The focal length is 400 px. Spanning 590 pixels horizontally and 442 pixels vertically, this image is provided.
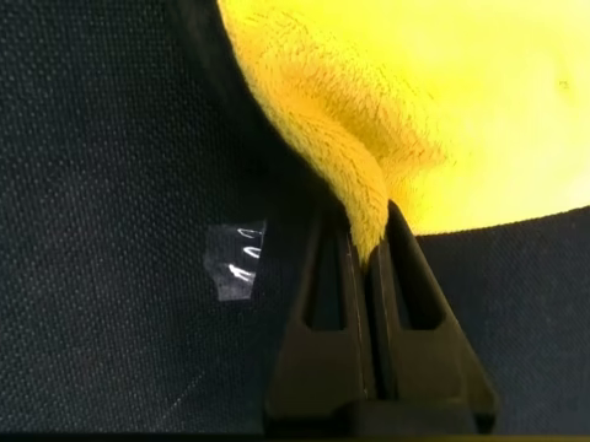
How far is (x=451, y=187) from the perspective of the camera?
119 mm

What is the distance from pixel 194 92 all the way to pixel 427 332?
0.282 ft

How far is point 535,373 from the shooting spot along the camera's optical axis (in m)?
0.18

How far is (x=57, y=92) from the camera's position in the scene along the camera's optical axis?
102mm

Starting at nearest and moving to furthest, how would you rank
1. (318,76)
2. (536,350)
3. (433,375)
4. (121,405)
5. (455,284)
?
(433,375), (318,76), (121,405), (455,284), (536,350)

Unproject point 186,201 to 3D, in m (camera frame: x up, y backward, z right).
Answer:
(0.006, -0.118, -0.032)

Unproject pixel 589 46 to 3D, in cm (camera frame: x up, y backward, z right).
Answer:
(5.7, -12.2, 9.6)

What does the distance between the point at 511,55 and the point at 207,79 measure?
0.295 feet

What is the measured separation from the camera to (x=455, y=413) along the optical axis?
0.06m

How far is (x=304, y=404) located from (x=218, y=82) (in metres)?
0.09

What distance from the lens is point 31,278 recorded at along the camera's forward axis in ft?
0.37

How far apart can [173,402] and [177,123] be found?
90 mm

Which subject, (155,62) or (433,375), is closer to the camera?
(433,375)

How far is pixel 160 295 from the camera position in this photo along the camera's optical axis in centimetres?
12.3

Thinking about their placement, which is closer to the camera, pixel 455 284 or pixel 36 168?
pixel 36 168

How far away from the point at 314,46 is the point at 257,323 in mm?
88

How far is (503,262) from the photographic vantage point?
0.522 ft

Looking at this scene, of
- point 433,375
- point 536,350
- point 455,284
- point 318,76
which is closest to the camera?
point 433,375

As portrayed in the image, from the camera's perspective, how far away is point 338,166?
0.10 m

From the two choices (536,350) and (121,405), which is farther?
(536,350)

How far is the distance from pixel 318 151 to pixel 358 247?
0.03m

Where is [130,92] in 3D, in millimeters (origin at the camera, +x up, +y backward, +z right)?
(34, -107, -43)

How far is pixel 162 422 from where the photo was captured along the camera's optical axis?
0.14 metres
